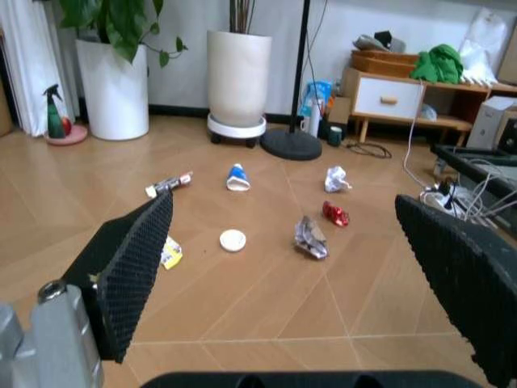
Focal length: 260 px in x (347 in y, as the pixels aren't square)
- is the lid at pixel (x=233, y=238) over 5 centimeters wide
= yes
